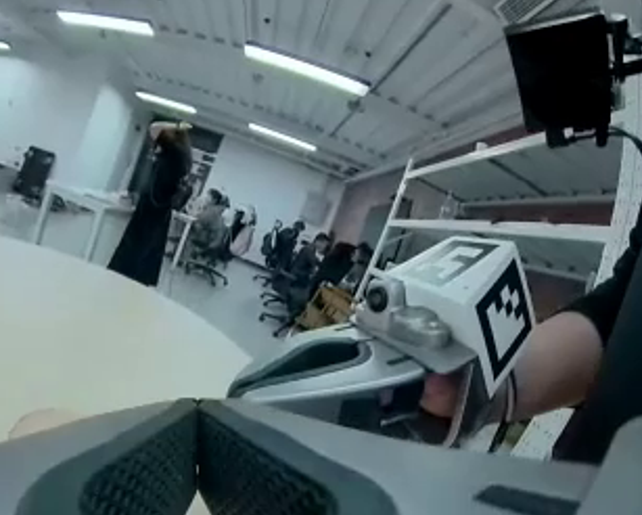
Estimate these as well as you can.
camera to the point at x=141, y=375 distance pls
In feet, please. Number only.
1.3
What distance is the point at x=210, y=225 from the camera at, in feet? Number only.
13.1
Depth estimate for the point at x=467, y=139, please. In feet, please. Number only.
10.9
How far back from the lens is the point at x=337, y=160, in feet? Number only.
16.7
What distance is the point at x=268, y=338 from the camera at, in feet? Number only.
10.2
